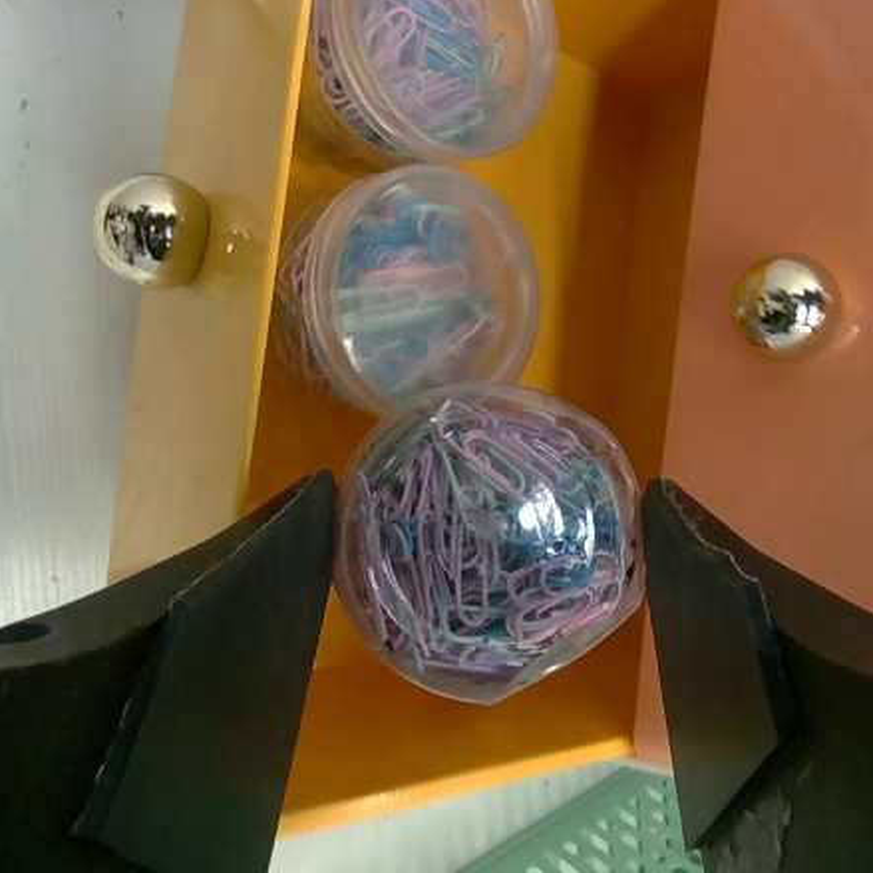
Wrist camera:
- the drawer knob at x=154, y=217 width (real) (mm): 21
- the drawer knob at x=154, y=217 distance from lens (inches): 5.8
